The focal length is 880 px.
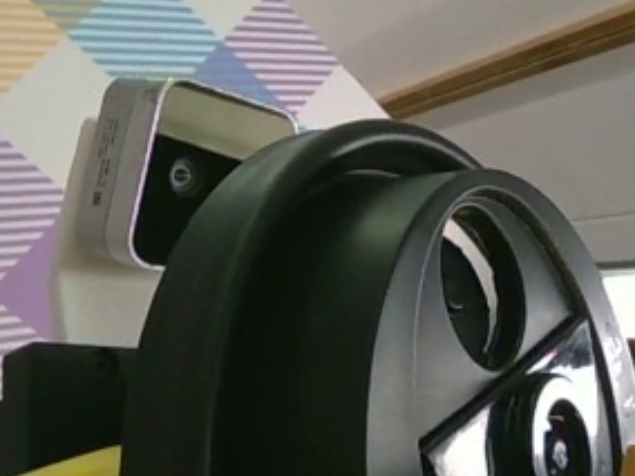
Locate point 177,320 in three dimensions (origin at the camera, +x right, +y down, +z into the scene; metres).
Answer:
(-0.015, 0.009, 0.097)

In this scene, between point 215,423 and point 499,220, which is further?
point 499,220

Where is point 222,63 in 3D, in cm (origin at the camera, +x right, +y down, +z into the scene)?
(-7.7, -14.3, 71.5)

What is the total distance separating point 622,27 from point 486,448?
6.695 feet

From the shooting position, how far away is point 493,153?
105.05 inches

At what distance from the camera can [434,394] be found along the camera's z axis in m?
0.103

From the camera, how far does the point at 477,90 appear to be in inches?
96.70

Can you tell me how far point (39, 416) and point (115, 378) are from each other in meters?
0.017

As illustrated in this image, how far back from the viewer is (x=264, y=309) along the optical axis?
0.099 metres

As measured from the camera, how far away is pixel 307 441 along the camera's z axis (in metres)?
0.088

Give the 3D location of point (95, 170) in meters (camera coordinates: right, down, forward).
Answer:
(-0.052, -0.016, 0.212)

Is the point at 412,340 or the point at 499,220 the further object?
the point at 499,220

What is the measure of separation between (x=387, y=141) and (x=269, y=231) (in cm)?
2.6

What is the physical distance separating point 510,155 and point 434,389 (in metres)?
2.600

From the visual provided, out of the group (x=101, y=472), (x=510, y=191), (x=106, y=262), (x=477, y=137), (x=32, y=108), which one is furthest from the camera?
(x=477, y=137)

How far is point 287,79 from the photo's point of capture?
73.9 centimetres

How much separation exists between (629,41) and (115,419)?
203.8cm

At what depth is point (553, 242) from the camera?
0.127 m

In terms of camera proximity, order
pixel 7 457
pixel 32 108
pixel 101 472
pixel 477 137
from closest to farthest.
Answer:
pixel 101 472 < pixel 7 457 < pixel 32 108 < pixel 477 137

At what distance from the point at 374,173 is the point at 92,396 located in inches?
3.39

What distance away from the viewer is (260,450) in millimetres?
90

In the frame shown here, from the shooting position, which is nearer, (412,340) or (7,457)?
(412,340)

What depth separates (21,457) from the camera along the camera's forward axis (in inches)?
6.55
